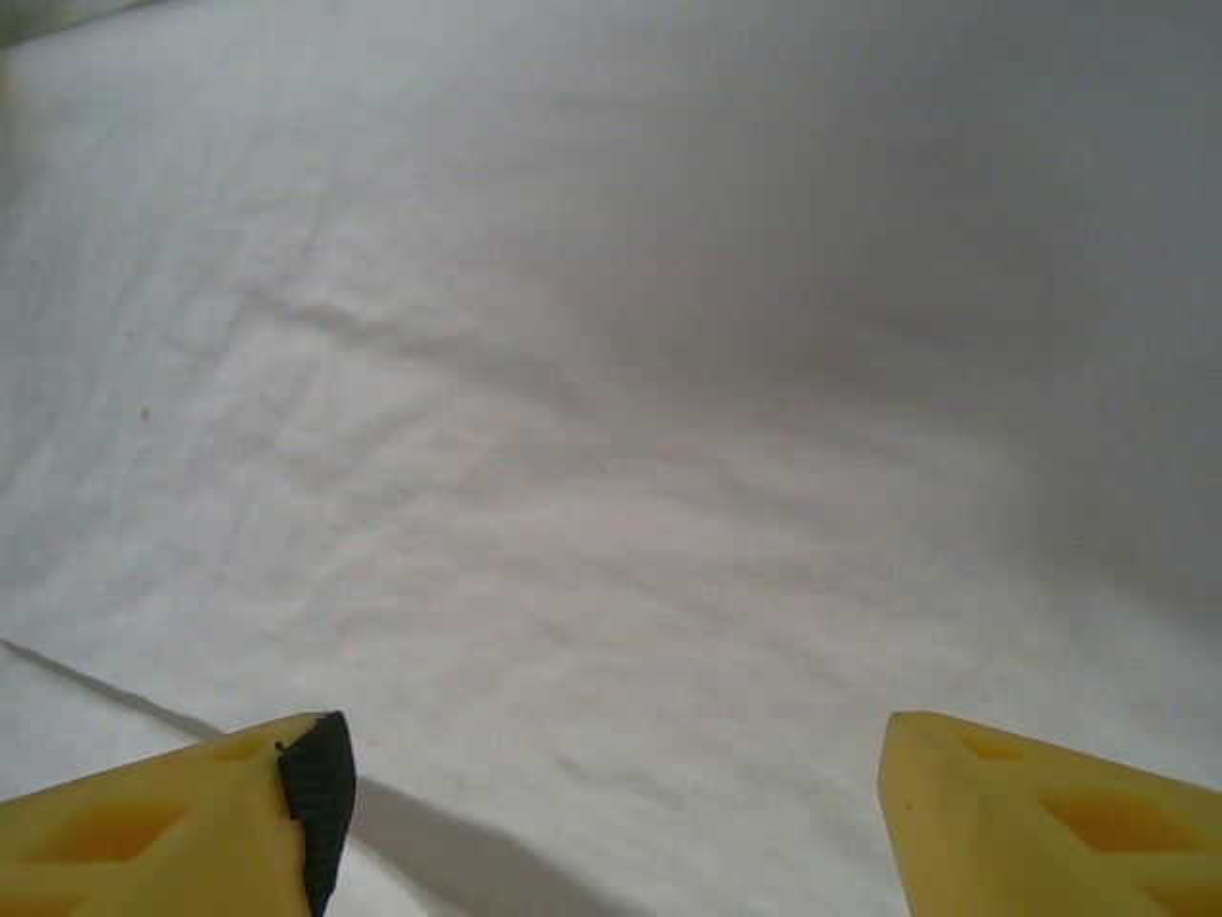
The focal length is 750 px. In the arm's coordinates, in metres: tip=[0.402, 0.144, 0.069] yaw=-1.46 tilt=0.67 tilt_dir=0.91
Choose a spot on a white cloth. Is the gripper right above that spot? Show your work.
White cloth: at (333, 457)
Where the gripper would land: (763, 649)
Gap right in the image ≈ -0.115 m
Gap up in the image ≈ 0.038 m
Image right, in the arm's axes = (cos(yaw), sin(yaw)) = (cos(-1.46), sin(-1.46)) = (0.111, -0.994)
Image up, in the arm's axes = (-sin(yaw), cos(yaw)) = (0.994, 0.111)
Move = gap right × image right + gap up × image up = -0.115 × (0.111, -0.994) + 0.038 × (0.994, 0.111) = (0.025, 0.119) m
Goal = tip + move = (0.402, 0.144) + (0.025, 0.119) = (0.427, 0.263) m
Length of the move = √(0.025² + 0.119²) = 0.122 m
Lined up (within 0.02 m)? 0.122 ≥ 0.02, so no
